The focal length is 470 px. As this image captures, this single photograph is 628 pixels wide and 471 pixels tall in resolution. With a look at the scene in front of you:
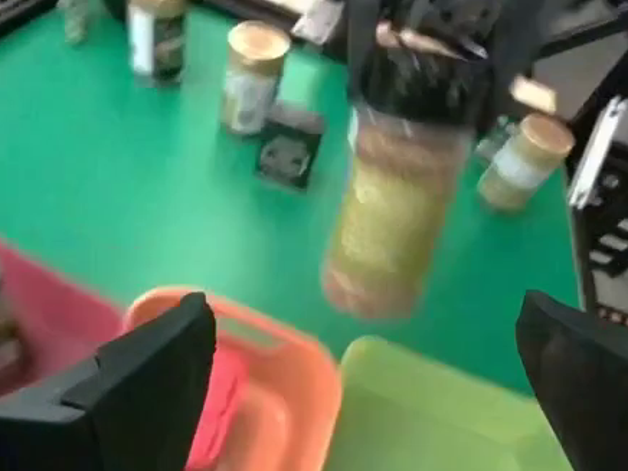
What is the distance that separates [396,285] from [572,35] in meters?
0.574

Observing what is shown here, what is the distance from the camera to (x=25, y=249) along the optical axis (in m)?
0.385

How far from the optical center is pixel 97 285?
1.253 feet

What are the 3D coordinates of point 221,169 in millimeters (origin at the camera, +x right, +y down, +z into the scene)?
(-99, -71, 499)

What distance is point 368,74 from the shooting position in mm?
159

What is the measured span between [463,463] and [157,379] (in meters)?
0.356

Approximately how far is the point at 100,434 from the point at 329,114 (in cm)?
57.9

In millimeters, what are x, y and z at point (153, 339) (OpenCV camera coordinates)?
(-27, 18, 80)

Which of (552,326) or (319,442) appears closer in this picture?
(552,326)

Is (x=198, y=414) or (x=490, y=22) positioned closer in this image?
(x=198, y=414)

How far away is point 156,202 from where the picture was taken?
1.476ft

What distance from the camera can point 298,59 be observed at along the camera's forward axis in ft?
2.203

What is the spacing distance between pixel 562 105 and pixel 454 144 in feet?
2.246

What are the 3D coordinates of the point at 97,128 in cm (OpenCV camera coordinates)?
(-22.7, -11.2, 49.0)

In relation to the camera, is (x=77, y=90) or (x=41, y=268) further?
(x=77, y=90)

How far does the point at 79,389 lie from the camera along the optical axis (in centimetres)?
6.3

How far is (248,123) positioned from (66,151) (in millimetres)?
183

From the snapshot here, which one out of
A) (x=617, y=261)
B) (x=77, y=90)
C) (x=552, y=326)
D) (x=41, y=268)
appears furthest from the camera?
(x=617, y=261)

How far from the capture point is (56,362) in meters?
0.333

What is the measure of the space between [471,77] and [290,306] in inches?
11.56

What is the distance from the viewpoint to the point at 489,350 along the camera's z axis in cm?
44.0

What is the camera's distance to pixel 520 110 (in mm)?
599

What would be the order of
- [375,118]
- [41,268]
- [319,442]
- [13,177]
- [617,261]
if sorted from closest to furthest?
[375,118]
[319,442]
[41,268]
[13,177]
[617,261]
